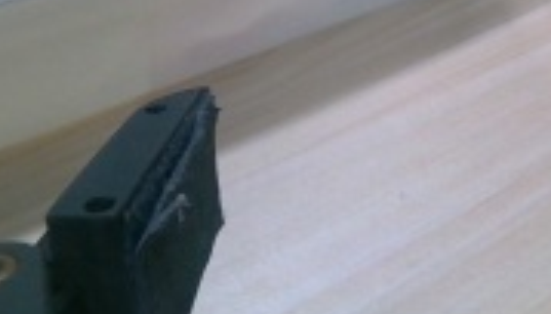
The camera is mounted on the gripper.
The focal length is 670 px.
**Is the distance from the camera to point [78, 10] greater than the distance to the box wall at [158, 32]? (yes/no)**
no

